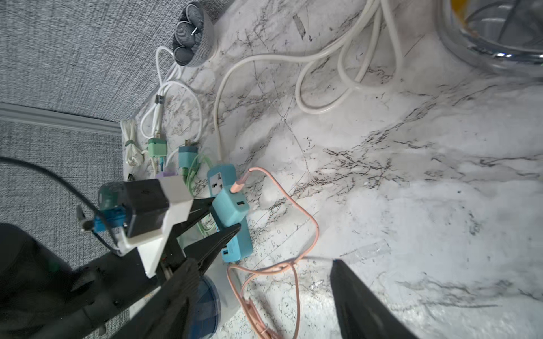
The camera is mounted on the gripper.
Input: Work out which of point <483, 196> and point <150, 28> is closer to the camera. Tell me briefly.
Output: Point <483, 196>.
Input: How far into the scene is point <89, 269>, counting from the camera? Report lengths in centimeters. Tell me briefly.
Output: Around 17.4 cm.
Input: Is distance camera to point <474, 143> smaller than 10 cm? Write 1 for yes and 0 for no.
Output: 0
Input: Distance of point <319, 276> relative to point <474, 143>? Report lengths in centimeters. Answer in a sentence.
Output: That's roughly 21.6 cm.
Input: How much distance lies between point <396, 214> and point <89, 269>, point to point? Report lengths in centimeters. Tell me briefly.
Output: About 31.0 cm, straight-line.
Input: What's the camera's distance to point <319, 276>? Report lengths in centimeters. Answer in a sentence.
Output: It's about 25.7 cm away.
Input: depth of point <396, 214>
Report lengths in centimeters. Answer in a sentence.
Output: I'd say 20.8 cm.
Input: Give the depth of point <346, 191> relative to the camera. Report lengths in centimeters. Answer in a sentence.
Output: The depth is 24.0 cm.
